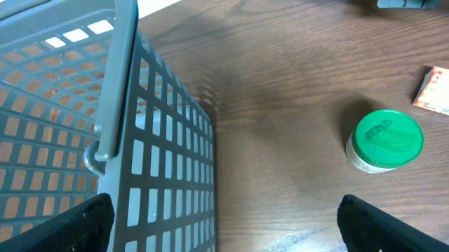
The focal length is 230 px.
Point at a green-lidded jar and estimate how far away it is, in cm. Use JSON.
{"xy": [386, 141], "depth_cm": 25.1}
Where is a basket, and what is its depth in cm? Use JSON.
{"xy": [81, 136], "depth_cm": 40.7}
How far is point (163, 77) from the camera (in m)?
0.230
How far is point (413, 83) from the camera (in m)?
0.333
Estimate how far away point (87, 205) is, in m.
0.081
